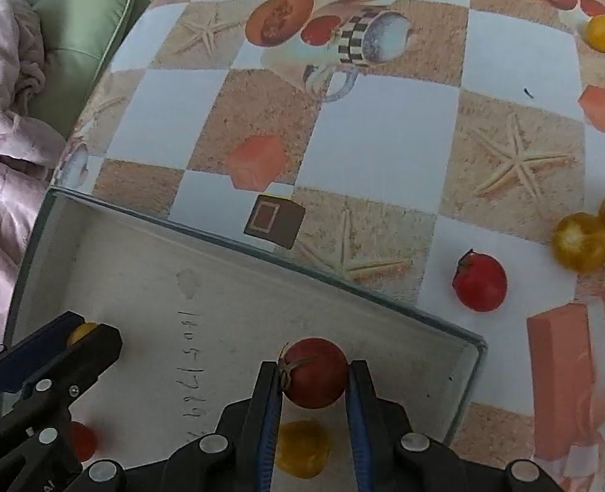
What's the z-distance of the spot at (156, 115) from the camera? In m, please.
0.197 m

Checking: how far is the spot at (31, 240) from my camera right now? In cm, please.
15.8 cm

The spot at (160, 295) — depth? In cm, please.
15.9 cm

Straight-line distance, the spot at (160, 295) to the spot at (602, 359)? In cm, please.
19.1 cm

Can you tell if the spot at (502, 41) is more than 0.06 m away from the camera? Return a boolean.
True

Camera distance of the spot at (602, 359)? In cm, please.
10.3 cm

